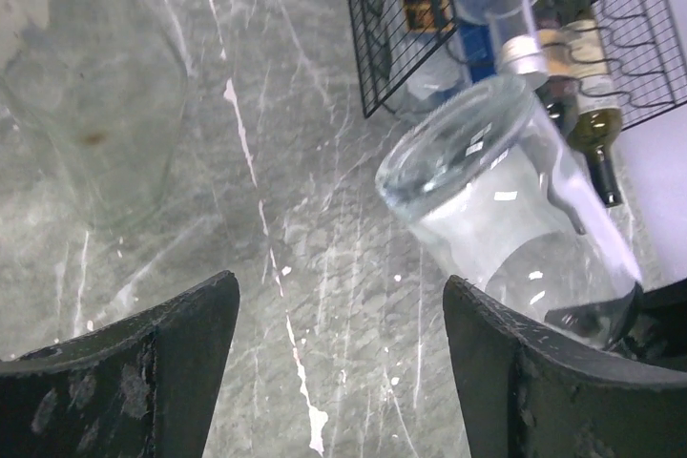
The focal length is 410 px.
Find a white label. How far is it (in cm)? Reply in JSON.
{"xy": [597, 86], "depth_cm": 50.7}
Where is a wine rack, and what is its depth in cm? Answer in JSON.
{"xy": [645, 59], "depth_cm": 64.8}
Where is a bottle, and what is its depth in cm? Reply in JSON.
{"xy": [597, 128], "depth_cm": 51.5}
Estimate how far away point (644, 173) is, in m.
0.678
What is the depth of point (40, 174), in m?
0.281
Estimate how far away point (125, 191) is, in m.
0.218
